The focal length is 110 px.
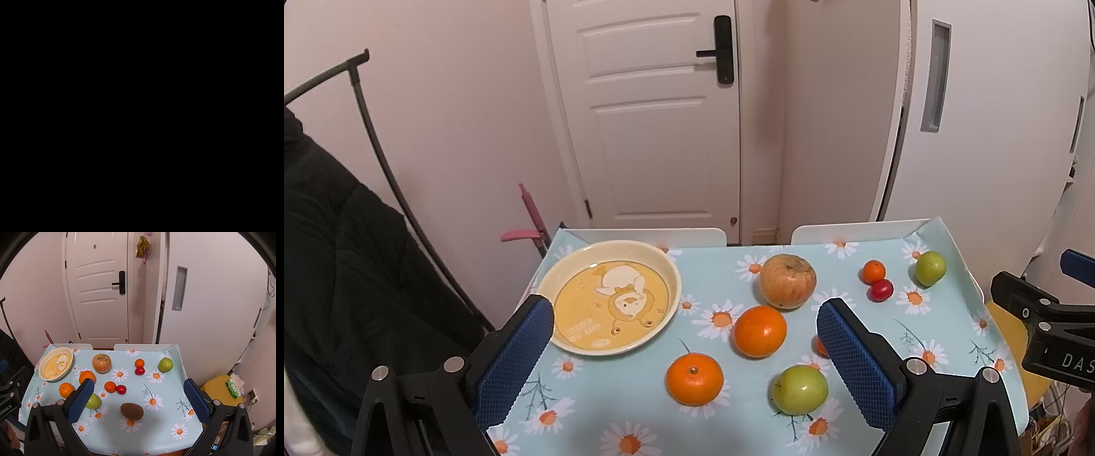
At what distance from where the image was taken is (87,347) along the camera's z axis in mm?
456

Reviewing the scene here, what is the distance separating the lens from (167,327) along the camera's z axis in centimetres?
47.6

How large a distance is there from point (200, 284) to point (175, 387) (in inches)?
16.98

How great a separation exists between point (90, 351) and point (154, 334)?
317mm

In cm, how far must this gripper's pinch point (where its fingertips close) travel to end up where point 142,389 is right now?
22.6

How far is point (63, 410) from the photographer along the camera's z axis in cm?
5.4

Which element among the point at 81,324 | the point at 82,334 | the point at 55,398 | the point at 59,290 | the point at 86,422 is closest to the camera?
the point at 86,422

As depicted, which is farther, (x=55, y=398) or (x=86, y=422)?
(x=55, y=398)

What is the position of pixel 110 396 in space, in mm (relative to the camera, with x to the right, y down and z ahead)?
(-91, 150, 309)

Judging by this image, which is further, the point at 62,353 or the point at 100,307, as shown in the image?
the point at 100,307

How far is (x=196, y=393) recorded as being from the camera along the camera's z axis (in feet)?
0.256

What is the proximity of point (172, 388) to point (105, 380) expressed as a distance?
0.773 ft

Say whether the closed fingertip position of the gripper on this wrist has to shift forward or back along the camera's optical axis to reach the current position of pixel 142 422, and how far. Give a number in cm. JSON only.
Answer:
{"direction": "forward", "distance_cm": 12.0}

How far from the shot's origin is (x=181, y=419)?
24.6 cm

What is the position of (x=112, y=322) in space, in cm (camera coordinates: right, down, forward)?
(-33.2, -35.4, 130.4)

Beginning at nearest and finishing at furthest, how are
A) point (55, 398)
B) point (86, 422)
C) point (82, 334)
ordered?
point (86, 422) < point (55, 398) < point (82, 334)

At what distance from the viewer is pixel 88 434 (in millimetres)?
204

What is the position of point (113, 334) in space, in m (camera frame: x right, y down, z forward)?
(-0.337, -0.205, 1.437)

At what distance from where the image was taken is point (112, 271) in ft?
2.908

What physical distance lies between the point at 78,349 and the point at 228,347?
37.46 inches

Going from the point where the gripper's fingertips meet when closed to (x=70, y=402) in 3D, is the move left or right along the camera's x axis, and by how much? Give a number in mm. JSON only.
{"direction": "left", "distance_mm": 55}

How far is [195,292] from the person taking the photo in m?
0.357

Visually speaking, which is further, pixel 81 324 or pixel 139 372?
pixel 81 324

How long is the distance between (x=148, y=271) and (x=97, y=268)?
2.158ft

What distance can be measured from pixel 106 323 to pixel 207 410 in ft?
4.577

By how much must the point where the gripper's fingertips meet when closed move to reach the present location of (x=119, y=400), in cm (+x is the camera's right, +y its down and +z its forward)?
(-5.9, 12.2, 17.2)

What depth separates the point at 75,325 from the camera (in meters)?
1.301
